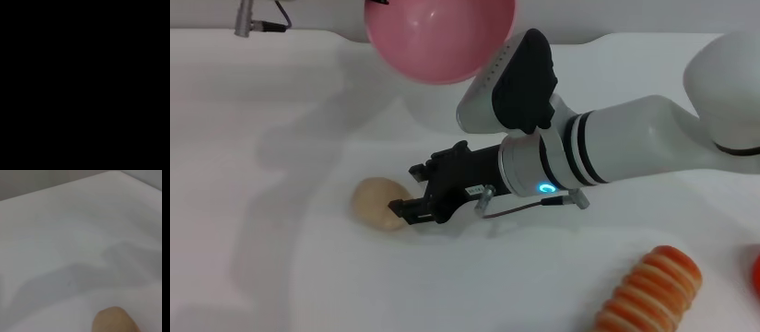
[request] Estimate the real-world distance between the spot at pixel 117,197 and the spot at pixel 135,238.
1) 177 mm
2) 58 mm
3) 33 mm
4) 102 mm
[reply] 1)
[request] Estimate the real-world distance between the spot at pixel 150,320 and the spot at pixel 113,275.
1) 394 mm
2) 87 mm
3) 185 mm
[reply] 2)
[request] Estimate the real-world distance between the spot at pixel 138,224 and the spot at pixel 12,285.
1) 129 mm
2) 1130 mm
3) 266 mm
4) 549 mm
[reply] 3)
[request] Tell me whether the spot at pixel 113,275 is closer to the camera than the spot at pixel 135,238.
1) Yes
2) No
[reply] 1)
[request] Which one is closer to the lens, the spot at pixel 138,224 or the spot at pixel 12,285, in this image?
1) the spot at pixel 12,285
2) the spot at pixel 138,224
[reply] 1)
